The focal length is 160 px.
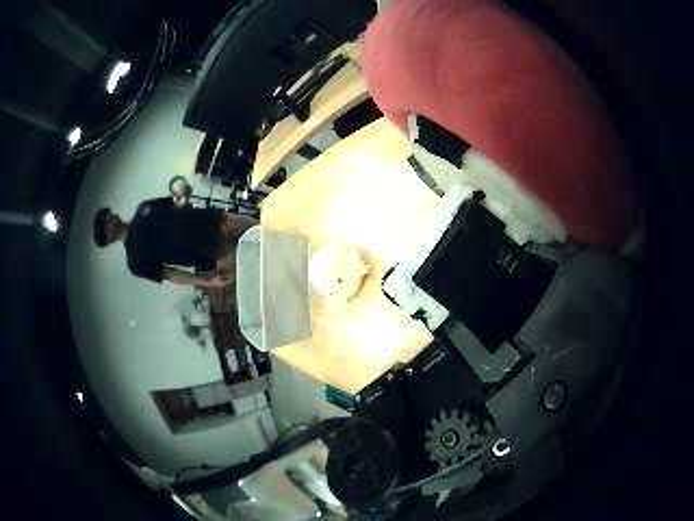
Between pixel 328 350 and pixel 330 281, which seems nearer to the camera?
pixel 330 281

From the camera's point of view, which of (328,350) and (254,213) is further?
(254,213)

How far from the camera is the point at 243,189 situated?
7.557 ft

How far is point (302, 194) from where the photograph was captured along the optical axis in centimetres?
56.8

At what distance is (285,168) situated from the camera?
2.29 meters

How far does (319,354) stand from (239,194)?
109.54 inches

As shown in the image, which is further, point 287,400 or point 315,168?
point 287,400

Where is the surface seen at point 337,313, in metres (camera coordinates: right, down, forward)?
(-0.021, 0.155, 0.428)

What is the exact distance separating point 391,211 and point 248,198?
8.627ft

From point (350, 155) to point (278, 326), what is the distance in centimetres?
52.1

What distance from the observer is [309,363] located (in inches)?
19.62

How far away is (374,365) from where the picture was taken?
0.34 meters

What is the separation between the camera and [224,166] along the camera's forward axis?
2129 millimetres

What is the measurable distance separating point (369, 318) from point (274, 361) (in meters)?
2.65

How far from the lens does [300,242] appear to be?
486mm

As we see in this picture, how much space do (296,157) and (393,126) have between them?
224.2 cm

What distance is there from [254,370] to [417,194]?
306.3 centimetres

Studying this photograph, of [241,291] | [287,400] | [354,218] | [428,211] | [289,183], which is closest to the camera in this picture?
[428,211]

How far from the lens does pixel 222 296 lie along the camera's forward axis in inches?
73.63

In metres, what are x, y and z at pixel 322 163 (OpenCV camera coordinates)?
(-0.078, -0.312, 0.511)

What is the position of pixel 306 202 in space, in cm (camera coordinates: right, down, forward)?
(-13.2, -18.3, 54.6)

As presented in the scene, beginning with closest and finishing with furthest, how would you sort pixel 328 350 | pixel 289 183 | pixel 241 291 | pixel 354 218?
pixel 354 218 → pixel 328 350 → pixel 241 291 → pixel 289 183

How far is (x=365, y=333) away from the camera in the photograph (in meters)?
0.37
